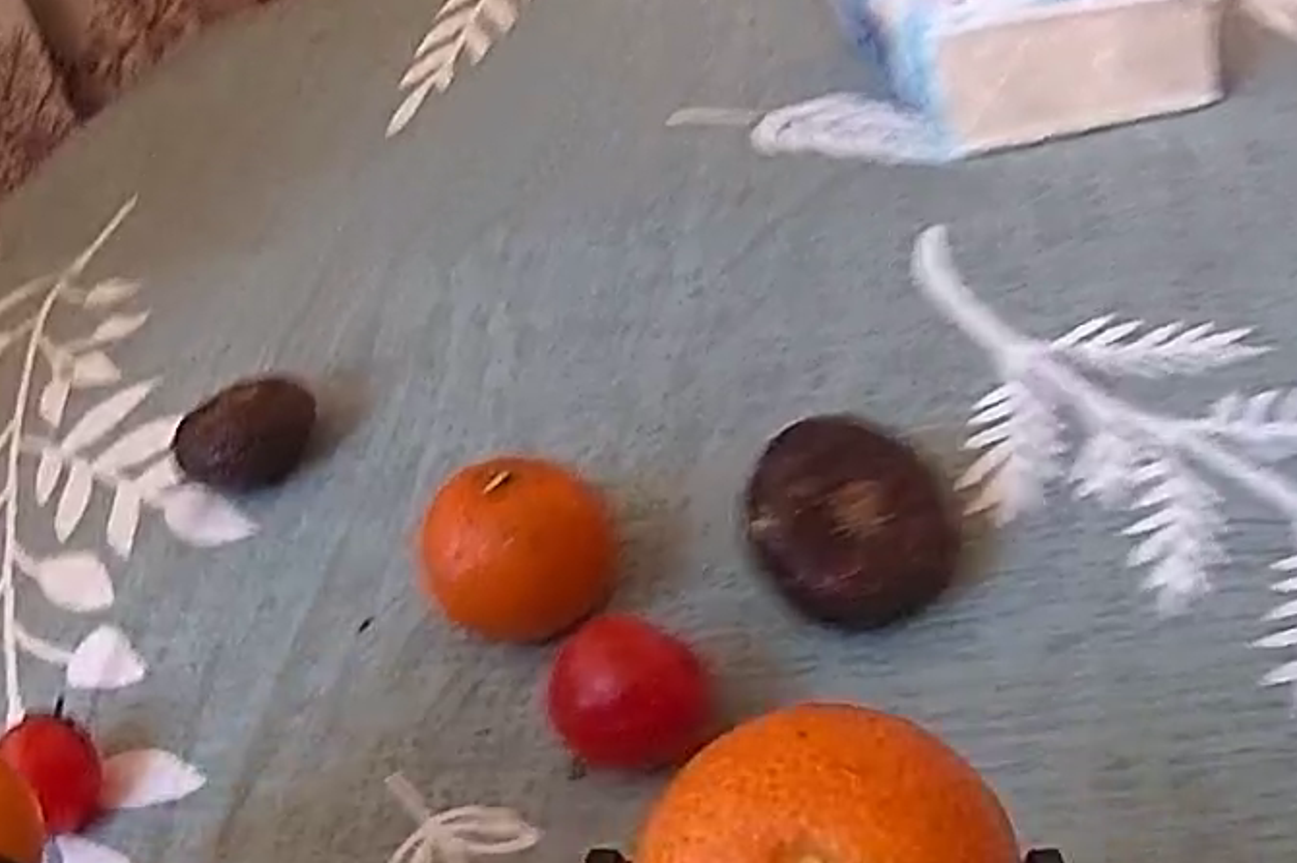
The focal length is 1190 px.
<question>If you numbered the red tomato located at [628, 687] and the dark round fruit located at [843, 513] from right to left, which would get number 1: the red tomato located at [628, 687] or the dark round fruit located at [843, 513]? Answer in JSON.</question>
<answer>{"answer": "the dark round fruit"}</answer>
<question>If a scanner bar swept this photo starting at its right side, which would it pass over later, the dark round fruit located at [843, 513] or the red tomato located at [628, 687]? Answer in JSON.</question>
<answer>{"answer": "the red tomato"}</answer>
